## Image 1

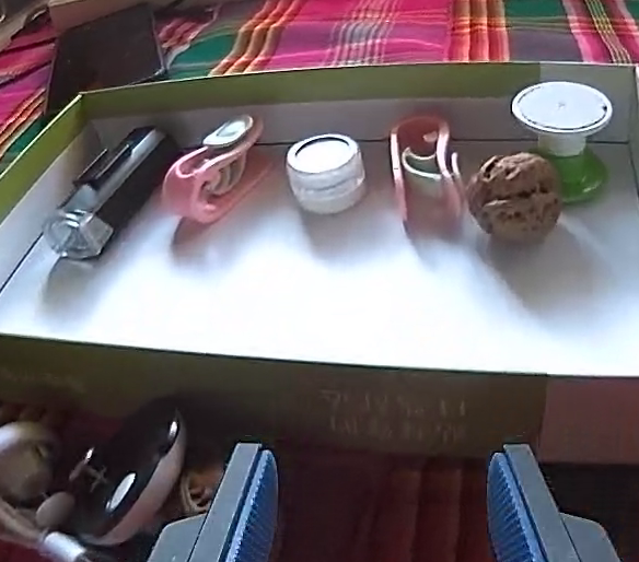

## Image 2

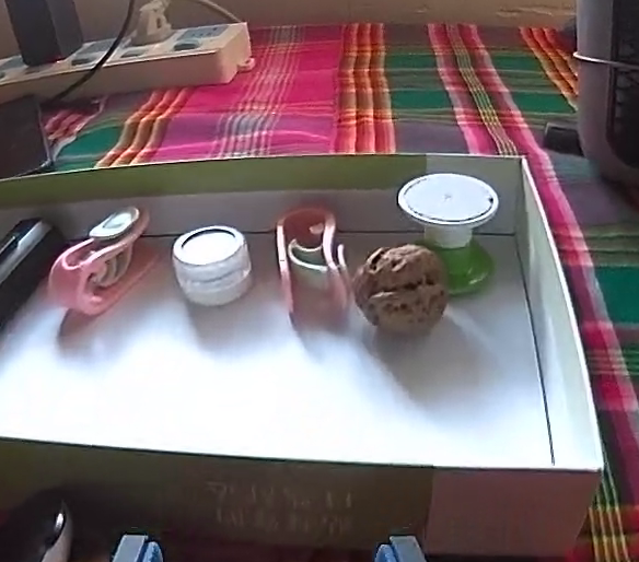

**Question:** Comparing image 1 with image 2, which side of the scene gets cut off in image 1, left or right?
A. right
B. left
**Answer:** A. right

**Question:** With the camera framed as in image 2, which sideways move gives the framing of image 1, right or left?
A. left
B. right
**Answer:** A. left

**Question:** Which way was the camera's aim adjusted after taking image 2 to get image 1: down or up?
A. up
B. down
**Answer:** B. down

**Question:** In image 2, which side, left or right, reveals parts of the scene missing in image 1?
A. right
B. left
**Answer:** A. right

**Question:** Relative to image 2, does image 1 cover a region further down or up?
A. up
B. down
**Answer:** B. down

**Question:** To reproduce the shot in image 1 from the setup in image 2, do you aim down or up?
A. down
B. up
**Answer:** A. down

